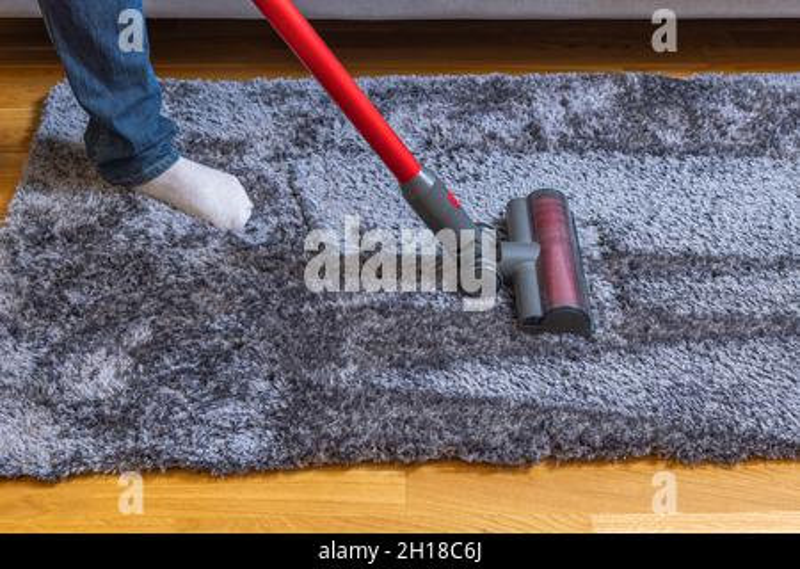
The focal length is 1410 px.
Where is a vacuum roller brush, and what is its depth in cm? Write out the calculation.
Location: (544, 265)
Endpoints: (530, 194), (560, 333)
Size in the image = sqrt((560 - 530)^2 + (333 - 194)^2) = 142 px
Real size: about 22.1 cm
Distance from the camera = focal length * real size / size in the image = 1410 * 22.1 / 142 = 219.4 cm
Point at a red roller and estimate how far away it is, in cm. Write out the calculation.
Location: (555, 251)
Endpoints: (546, 192), (566, 306)
Size in the image = sqrt((566 - 546)^2 + (306 - 192)^2) = 116 px
Real size: about 18.1 cm
Distance from the camera = focal length * real size / size in the image = 1410 * 18.1 / 116 = 220.0 cm
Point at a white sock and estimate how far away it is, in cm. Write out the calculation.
Location: (203, 194)
Endpoints: (136, 187), (251, 212)
Size in the image = sqrt((251 - 136)^2 + (212 - 187)^2) = 118 px
Real size: about 19.8 cm
Distance from the camera = focal length * real size / size in the image = 1410 * 19.8 / 118 = 236.6 cm
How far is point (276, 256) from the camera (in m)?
2.31
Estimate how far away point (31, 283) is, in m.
2.26
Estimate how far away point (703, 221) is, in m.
2.37
